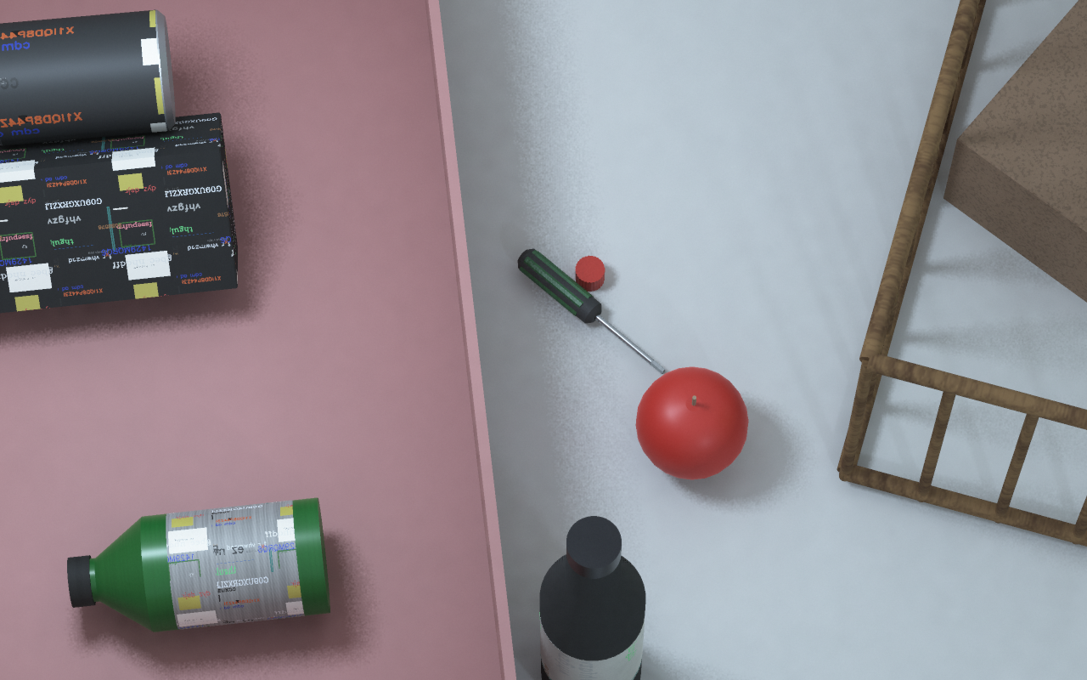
> Has the screwdriver @ (571, 296) got more than 10 ft of space between it and the camera?
No.
> What depth does the camera see pixel (321, 389) at, in feet? Tell me briefly.
7.1 ft from the camera.
> How much distance separates the camera from the bottle @ (211, 567), in feet? Answer in a sentence.
It's about 6.7 ft away.
> camera to pixel (219, 458) distance pls
[feet] Tell me briefly.
7.0 ft or so.
> What is the distance between the camera and pixel (685, 256), in feet? Tell me briefly.
7.2 ft or so.
> I'd like the distance from the camera to pixel (898, 276). [feet] Answer in a sentence.
Its depth is about 6.5 ft.
